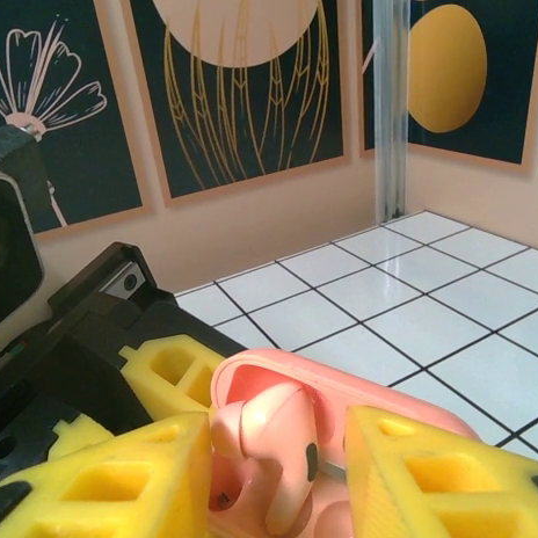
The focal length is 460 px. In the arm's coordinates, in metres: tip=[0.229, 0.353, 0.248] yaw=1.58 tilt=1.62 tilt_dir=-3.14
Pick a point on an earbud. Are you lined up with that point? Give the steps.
Earbud: pixel (283, 445)
Spot straight below the gripper: (275, 433)
Error right in the image ≈ 0.002 m
Error up in the image ≈ -0.004 m
Image right, in the arm's axes = (cos(yaw), sin(yaw)) = (cos(1.58), sin(1.58)) = (-0.009, 1.000)
Image up, in the arm's axes = (-sin(yaw), cos(yaw)) = (-1.000, -0.009)
Move = error right · image right + error up · image up = 0.002 · (-0.009, 1.000) + (-0.004) · (-1.000, -0.009) = (0.004, 0.002) m
New position = tip + move = (0.229, 0.353) + (0.004, 0.002) = (0.233, 0.355) m
Distance to move = √(0.004² + 0.002²) = 0.004 m
Lined up (within 0.02 m)? 0.004 < 0.02, so yes
